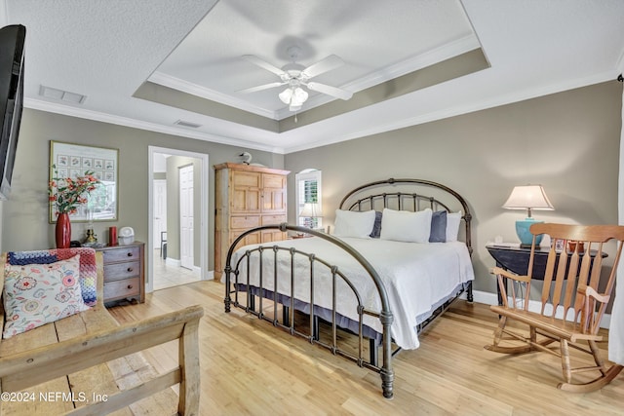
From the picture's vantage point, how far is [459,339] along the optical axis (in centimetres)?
253

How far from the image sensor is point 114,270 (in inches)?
133

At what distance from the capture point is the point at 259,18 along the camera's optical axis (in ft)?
7.63

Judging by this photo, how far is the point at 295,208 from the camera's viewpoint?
5715mm

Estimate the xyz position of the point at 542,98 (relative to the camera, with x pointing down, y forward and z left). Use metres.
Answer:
(-1.17, 3.04, -2.47)

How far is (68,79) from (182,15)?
1.68m

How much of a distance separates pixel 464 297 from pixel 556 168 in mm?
1771

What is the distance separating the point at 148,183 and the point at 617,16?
499 centimetres

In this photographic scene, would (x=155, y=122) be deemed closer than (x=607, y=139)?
No

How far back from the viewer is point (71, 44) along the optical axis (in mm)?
2156

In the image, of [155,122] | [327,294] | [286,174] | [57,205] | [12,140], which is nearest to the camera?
[12,140]

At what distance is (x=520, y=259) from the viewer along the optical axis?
2.69m

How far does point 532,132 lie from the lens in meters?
3.10

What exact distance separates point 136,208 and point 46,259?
6.36 ft

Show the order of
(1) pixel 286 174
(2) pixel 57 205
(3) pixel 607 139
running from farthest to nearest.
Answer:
1. (1) pixel 286 174
2. (2) pixel 57 205
3. (3) pixel 607 139

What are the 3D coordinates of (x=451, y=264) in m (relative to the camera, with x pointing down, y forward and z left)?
(0.56, 2.81, -1.38)

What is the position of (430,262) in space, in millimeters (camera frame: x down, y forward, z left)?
(464, 2410, -1006)

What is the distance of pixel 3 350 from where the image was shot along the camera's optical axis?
153 cm

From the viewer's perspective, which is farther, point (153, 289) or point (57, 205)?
point (153, 289)

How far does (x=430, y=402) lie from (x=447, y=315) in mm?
1565

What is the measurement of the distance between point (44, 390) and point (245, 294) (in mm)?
2735

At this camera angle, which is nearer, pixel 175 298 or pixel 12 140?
pixel 12 140

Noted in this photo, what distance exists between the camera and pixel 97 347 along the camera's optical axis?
2.59ft
